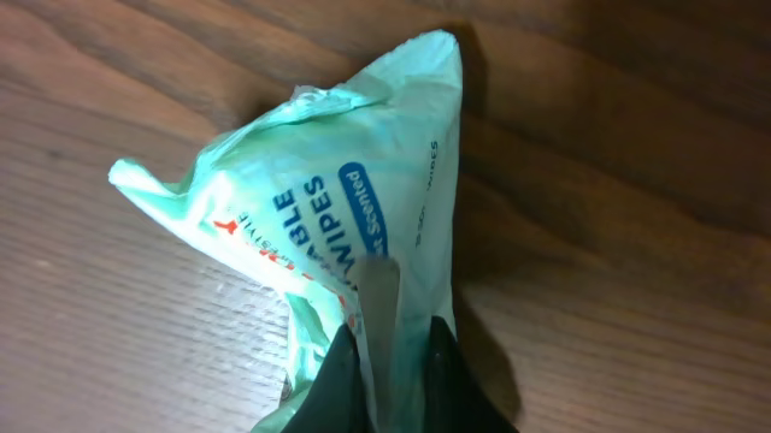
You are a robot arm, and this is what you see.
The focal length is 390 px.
the depth at the mint wipes pack? 2.8 inches.
How far is the mint wipes pack laterally from where the fingertips are? Left by 0.5 inches.
